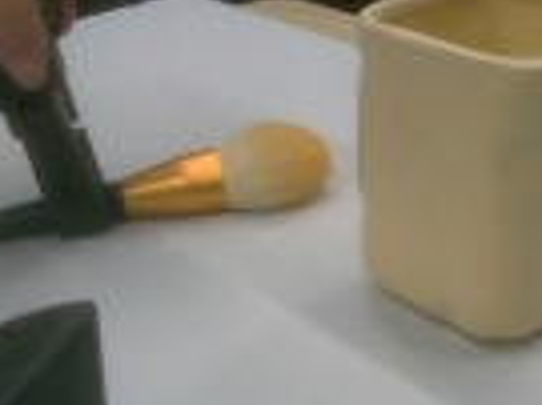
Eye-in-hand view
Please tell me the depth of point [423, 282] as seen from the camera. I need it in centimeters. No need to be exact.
around 32 centimeters
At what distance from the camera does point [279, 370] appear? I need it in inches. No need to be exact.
around 12 inches
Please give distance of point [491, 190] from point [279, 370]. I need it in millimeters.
around 100 millimeters
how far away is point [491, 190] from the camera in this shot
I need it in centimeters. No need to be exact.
around 28 centimeters
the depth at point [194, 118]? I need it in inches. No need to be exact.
around 20 inches
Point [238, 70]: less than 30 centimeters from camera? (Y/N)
N
